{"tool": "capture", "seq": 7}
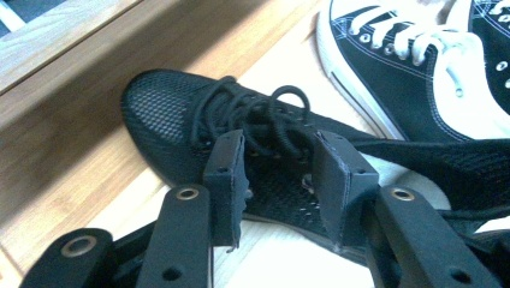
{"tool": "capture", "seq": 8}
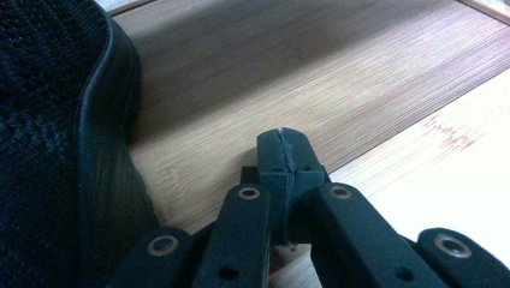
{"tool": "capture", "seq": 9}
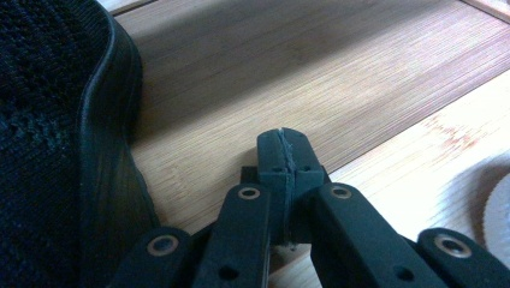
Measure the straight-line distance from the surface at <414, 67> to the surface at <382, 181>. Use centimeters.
~7 centimetres
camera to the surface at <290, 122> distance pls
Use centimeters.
~13 centimetres
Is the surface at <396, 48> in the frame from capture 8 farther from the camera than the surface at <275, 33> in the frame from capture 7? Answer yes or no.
No
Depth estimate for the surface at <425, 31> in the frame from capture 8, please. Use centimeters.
~15 centimetres
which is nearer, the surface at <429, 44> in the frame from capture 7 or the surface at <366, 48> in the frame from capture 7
The surface at <429, 44> in the frame from capture 7
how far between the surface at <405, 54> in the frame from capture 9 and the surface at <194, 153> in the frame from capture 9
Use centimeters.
~13 centimetres
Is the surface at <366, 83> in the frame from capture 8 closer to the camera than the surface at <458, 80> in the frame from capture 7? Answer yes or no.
Yes
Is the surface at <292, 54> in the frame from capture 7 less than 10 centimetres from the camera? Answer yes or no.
No
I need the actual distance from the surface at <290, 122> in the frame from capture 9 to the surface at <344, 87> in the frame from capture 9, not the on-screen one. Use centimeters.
~4 centimetres
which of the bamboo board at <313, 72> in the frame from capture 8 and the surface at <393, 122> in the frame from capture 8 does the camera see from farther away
The bamboo board at <313, 72> in the frame from capture 8
